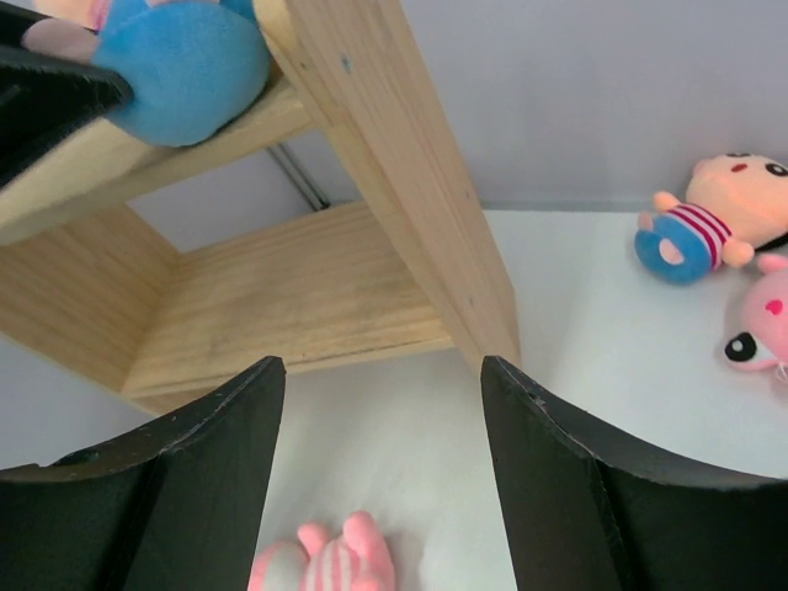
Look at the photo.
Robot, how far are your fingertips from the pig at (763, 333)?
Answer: 438mm
